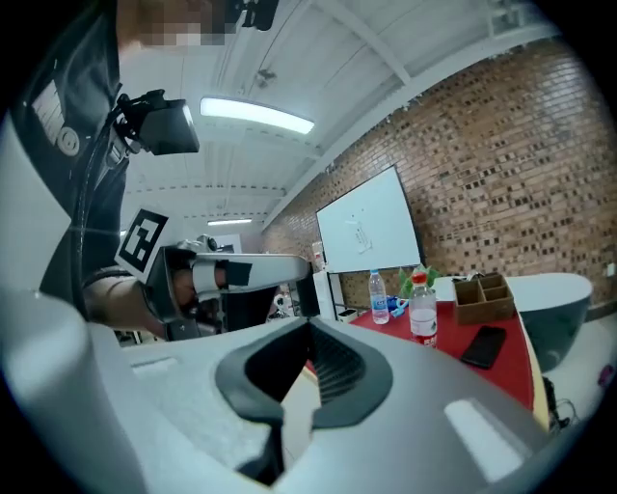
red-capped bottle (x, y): [421, 311]
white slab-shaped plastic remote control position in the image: Not visible
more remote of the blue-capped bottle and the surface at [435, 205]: The surface at [435, 205]
